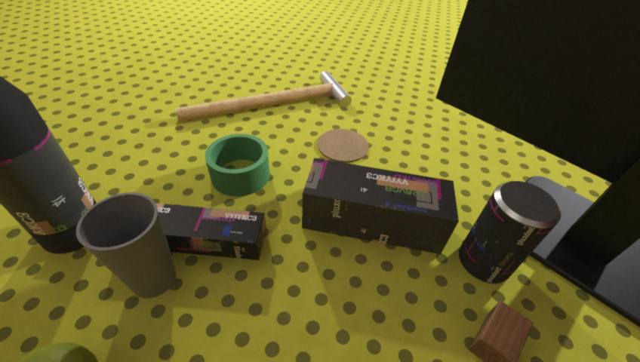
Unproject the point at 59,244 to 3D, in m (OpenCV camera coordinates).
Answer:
(-0.317, 0.077, 0.402)

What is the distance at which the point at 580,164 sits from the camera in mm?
422

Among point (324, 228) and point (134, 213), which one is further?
point (324, 228)

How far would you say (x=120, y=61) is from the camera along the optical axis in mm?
782

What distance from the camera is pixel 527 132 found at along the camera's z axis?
452mm

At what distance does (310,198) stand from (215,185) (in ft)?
0.549

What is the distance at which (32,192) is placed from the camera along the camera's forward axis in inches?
13.61

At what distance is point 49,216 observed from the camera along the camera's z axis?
14.62 inches

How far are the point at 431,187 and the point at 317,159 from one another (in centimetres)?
15.5

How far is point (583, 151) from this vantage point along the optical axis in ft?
1.353

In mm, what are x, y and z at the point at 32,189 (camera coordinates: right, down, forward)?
(-299, 9, 344)

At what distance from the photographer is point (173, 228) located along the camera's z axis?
40.4 cm

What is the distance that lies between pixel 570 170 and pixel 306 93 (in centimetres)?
50.2

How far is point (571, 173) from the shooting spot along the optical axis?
0.571 metres

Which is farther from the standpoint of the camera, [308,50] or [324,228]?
[308,50]

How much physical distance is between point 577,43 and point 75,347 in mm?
591

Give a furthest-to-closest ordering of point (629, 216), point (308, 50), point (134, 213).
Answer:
point (308, 50) → point (629, 216) → point (134, 213)

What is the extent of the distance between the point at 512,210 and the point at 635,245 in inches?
10.65

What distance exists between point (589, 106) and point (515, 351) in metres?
0.289

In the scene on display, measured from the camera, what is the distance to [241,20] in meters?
1.004

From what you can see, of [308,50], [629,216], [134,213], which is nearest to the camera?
[134,213]

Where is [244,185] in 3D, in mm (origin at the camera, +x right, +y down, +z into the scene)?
(-111, 6, 483)
